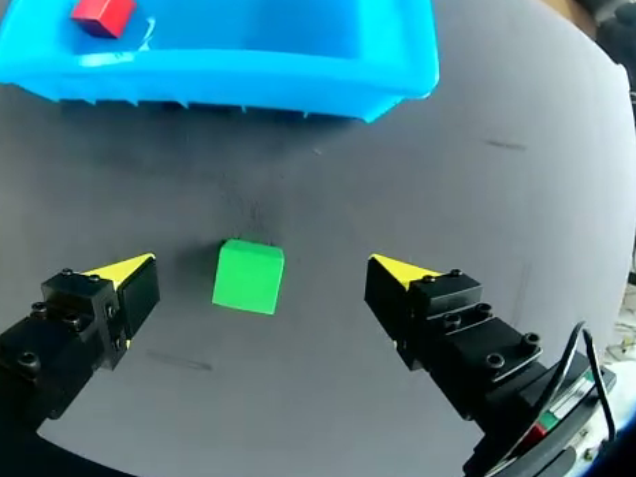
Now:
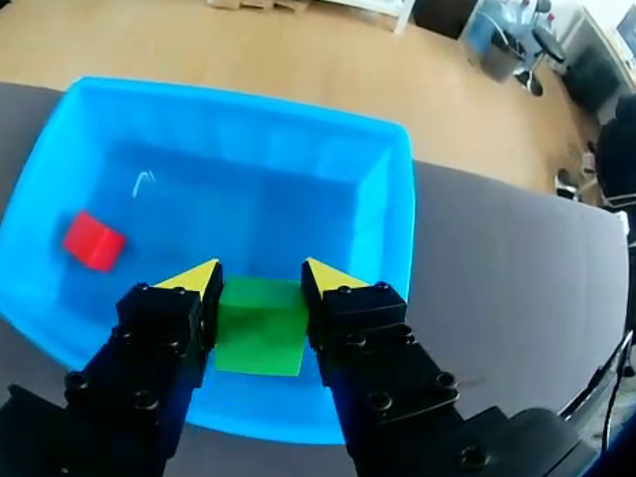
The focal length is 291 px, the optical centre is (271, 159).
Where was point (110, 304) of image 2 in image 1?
hidden
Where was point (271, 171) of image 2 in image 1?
out of view
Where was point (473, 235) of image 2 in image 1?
[469, 4]
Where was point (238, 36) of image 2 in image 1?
out of view
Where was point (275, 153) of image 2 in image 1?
out of view
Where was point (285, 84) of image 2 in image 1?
out of view
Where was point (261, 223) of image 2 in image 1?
out of view
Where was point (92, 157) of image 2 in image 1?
out of view
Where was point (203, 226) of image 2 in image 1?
out of view
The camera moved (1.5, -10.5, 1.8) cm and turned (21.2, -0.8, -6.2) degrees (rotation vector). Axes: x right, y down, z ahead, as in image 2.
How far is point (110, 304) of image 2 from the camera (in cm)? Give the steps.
Match in image 1: hidden, so can't triangulate
Depth by eye ≈ 16.2 cm
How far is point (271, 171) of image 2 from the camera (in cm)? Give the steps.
Match in image 1: out of view, so can't triangulate
Depth by eye ≈ 21.0 cm
